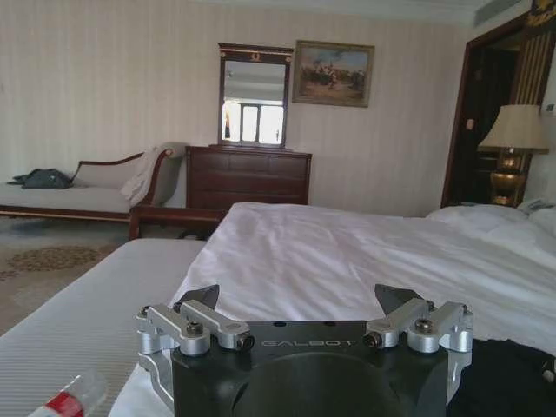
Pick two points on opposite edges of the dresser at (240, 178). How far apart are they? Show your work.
True size ≈ 113.6 cm
Edges: (187, 178), (309, 178)
Size in the image = 309 − 187 = 122 px
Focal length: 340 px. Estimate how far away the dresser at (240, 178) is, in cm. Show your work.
Depth = focal length × true size / size in the image = 340 × 113.6 / 122 = 316.6 cm
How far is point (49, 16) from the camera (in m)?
3.251
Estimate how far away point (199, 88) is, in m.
3.454
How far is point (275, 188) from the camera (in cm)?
322.2
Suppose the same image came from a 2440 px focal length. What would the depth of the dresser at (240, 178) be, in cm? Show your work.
Depth = focal length × true size / size in the image = 2440 × 113.6 / 122 = 2272.0 cm
